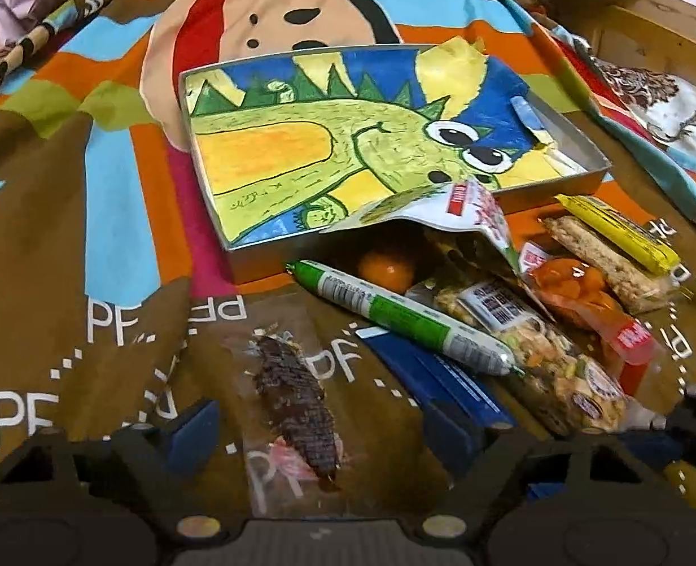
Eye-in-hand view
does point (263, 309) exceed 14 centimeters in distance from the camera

yes

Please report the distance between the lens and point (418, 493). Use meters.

0.144

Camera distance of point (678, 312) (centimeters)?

23.8

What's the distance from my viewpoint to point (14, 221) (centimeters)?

17.6

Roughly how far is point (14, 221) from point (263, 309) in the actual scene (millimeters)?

154

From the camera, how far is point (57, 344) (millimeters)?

152

